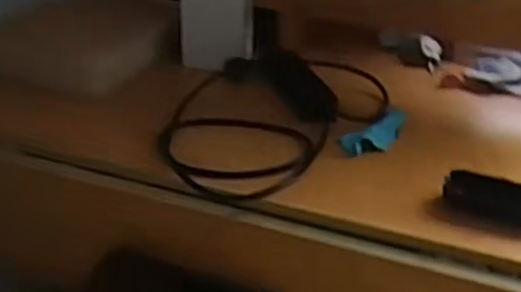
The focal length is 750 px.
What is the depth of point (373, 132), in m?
0.92
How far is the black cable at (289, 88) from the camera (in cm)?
96.8
